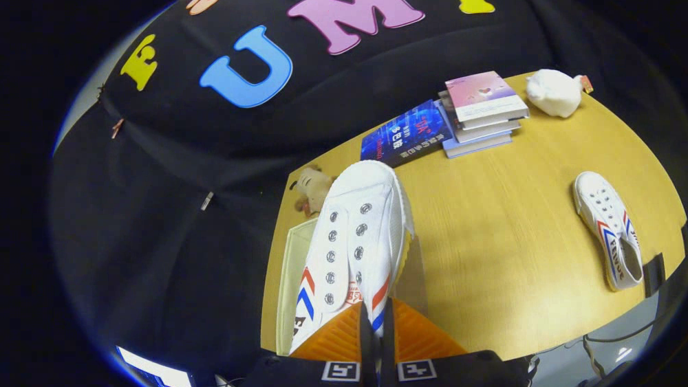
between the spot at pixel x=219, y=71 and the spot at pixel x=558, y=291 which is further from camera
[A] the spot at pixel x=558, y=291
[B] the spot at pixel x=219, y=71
B
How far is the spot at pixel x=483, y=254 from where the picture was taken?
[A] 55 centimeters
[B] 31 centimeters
B
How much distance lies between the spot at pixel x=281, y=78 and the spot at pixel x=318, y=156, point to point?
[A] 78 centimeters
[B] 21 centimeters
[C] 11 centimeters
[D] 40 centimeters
D
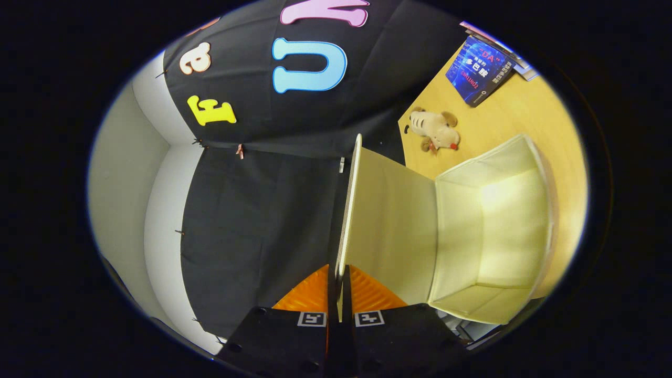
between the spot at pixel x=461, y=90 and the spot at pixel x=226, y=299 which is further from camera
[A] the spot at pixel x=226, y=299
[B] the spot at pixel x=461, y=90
A
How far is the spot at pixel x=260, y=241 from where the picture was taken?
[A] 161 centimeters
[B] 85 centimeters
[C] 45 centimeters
B
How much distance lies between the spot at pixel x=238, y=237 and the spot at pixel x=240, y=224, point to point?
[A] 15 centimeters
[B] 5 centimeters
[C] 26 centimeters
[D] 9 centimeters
D
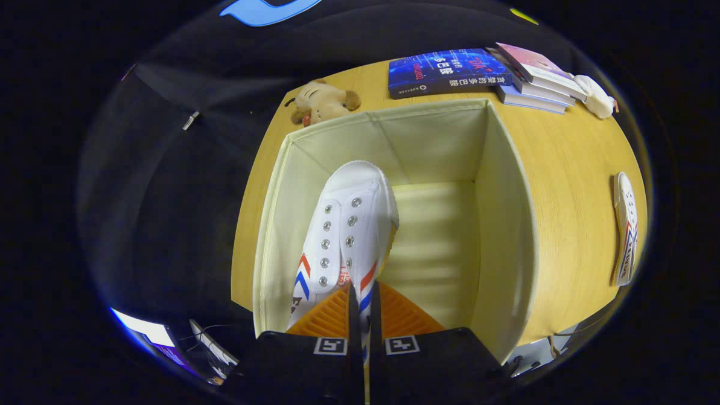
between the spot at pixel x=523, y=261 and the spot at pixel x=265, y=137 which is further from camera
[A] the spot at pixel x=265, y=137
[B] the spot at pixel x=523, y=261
A
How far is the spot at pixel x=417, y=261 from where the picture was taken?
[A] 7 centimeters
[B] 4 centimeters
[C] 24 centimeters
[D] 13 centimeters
C
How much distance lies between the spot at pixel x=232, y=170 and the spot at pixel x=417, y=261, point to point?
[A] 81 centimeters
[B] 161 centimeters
A
